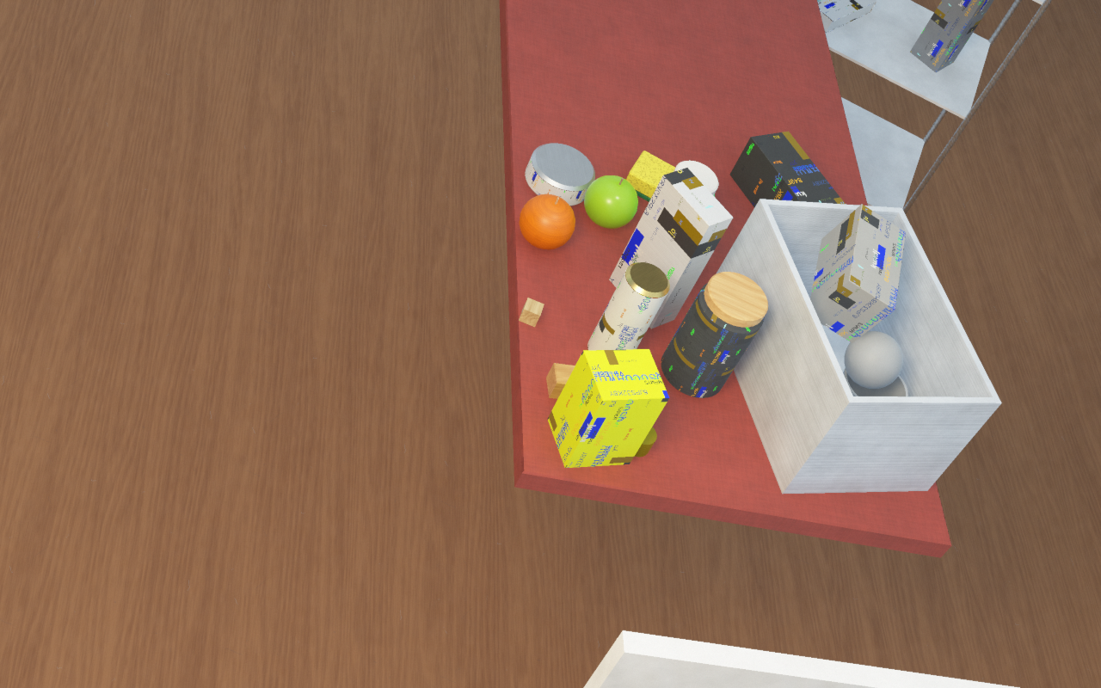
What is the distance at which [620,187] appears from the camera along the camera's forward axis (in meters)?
1.978

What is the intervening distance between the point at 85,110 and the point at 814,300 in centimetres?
181.7

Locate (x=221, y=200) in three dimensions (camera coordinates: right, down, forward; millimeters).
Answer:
(-633, -276, 3087)

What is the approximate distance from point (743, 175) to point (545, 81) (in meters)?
0.296

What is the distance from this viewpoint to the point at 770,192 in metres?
2.107

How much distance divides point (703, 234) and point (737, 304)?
0.091 metres

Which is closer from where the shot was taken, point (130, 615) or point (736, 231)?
point (736, 231)

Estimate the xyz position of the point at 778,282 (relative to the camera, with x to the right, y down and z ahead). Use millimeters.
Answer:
(261, -70, 1833)

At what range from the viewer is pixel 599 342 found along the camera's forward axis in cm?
183.6

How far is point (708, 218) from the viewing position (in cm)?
180.4

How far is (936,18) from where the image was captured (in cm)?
309.4

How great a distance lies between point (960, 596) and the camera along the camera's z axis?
304.2cm

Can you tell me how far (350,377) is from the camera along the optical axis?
9.533 feet

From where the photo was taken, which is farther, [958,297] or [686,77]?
[958,297]

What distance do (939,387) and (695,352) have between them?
0.296 metres

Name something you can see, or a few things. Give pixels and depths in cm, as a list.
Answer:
- cube (531,312): 184.7 cm
- box (858,273): 178.4 cm

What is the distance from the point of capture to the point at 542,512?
2847mm

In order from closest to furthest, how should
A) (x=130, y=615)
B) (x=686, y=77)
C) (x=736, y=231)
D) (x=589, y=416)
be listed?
(x=589, y=416), (x=736, y=231), (x=686, y=77), (x=130, y=615)
